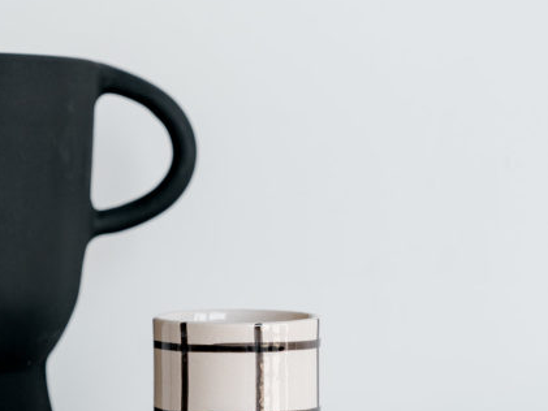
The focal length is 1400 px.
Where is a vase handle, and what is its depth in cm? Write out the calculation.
Location: (178, 148)
Edge pixels: (147, 220), (150, 83)
Apparent span = √((150 − 147)² + (220 − 83)²) = 137 px
Physical span ≈ 8.2 cm
Distance = focal length × physical span ÷ apparent span = 1400 × 8.2 ÷ 137 = 83.8 cm
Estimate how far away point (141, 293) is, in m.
0.983
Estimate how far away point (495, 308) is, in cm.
101.1
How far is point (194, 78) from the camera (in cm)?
97.5
